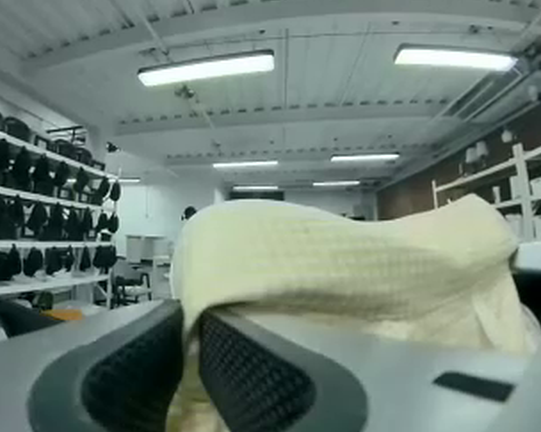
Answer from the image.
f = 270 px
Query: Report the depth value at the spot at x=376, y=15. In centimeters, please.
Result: 166.4 cm
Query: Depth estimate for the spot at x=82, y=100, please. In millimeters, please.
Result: 2677 mm
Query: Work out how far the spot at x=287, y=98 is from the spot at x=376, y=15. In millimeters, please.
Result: 1805 mm
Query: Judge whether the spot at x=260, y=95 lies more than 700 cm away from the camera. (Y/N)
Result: N
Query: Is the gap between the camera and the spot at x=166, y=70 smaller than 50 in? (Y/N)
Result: N
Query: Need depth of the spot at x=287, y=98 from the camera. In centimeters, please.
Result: 336.4 cm
